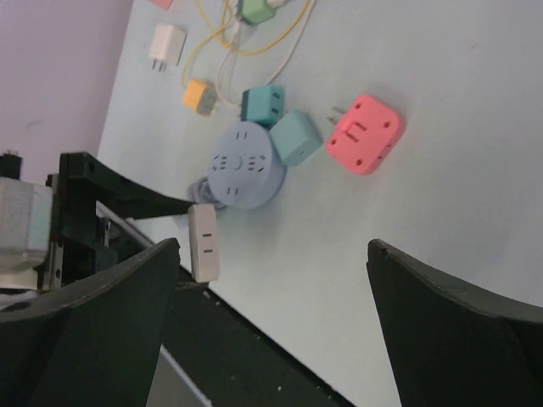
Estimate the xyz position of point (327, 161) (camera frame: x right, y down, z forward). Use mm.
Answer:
(54, -45, 340)

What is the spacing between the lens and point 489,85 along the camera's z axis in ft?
0.82

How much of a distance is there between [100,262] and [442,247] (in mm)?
272

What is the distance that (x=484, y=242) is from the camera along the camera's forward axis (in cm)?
24.3

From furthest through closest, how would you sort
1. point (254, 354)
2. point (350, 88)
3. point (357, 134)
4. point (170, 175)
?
point (170, 175) → point (254, 354) → point (350, 88) → point (357, 134)

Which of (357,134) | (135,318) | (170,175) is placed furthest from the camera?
(170,175)

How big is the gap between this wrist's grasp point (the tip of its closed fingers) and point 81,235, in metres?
0.17

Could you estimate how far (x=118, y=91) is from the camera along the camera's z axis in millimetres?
702

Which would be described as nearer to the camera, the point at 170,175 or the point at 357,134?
the point at 357,134

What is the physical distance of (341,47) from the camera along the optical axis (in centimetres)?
34.0

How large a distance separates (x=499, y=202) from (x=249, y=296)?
27.4 centimetres

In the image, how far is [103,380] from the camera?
0.08 meters

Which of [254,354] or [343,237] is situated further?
[254,354]

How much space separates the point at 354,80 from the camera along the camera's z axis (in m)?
0.33

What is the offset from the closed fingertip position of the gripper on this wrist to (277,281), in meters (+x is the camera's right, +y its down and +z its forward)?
(0.004, 0.068, 0.220)

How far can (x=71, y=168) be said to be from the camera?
0.23 m

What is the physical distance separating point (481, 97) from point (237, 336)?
0.35 meters

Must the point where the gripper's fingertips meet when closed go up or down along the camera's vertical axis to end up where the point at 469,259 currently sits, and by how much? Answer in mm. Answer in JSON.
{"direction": "down", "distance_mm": 24}

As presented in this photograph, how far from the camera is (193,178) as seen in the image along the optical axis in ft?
1.61

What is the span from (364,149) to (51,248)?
9.95 inches

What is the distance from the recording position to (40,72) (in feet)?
2.14

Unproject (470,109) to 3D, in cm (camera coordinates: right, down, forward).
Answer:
(15.3, -7.5, 25.7)

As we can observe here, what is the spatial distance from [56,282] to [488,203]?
307 mm

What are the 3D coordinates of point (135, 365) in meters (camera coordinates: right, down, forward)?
(-0.043, 0.049, 0.101)

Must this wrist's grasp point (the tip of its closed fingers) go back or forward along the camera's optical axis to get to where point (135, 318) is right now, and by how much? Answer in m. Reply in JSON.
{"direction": "back", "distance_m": 0.048}

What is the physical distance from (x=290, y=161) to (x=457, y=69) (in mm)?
169
